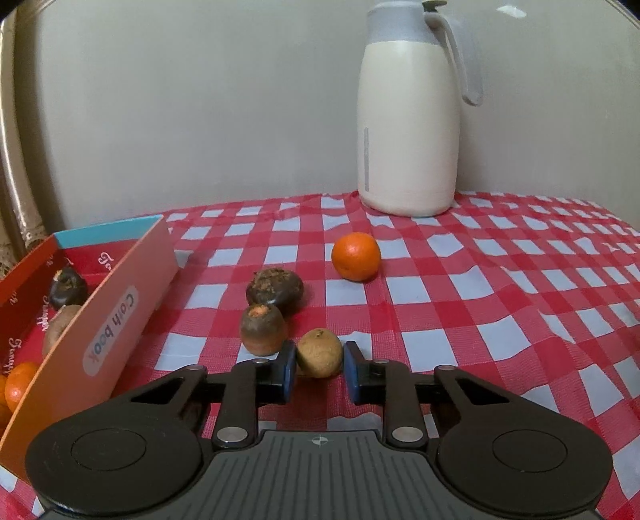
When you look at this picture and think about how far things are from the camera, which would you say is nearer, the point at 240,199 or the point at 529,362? The point at 529,362
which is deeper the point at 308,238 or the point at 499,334 The point at 308,238
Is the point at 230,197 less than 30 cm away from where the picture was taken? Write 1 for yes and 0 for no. 0
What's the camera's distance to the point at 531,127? 38.2 cm
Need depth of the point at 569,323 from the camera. 17.5 cm
